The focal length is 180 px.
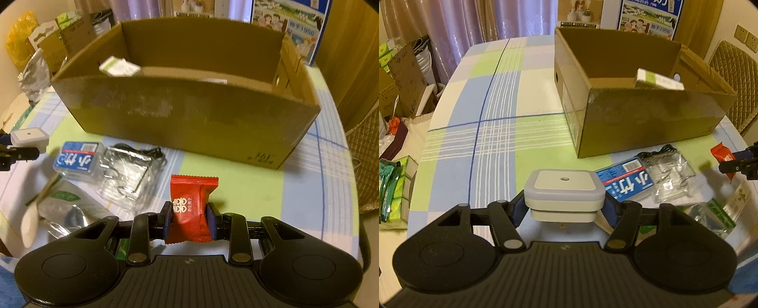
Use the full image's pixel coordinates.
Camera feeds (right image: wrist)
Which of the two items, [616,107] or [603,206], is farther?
[616,107]

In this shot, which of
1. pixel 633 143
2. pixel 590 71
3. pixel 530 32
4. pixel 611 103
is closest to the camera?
pixel 611 103

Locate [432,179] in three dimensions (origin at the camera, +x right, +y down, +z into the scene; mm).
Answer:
(-202, 35, 204)

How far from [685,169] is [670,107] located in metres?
0.105

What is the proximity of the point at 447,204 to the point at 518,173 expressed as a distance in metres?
0.109

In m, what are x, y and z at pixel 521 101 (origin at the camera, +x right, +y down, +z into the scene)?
(-0.084, -0.100, 0.303)

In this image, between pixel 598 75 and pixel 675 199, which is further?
pixel 598 75

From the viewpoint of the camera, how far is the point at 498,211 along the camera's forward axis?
8.8 cm

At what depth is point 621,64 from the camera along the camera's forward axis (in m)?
0.331

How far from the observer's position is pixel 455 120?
0.885 ft

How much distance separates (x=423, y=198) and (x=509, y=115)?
7.70 inches

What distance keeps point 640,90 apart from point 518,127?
18.8cm

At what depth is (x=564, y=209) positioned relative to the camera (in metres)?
0.113

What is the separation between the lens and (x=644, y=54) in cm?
31.1

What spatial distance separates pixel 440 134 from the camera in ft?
0.821

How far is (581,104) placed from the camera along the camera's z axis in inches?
6.96

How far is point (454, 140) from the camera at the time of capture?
24.5 cm
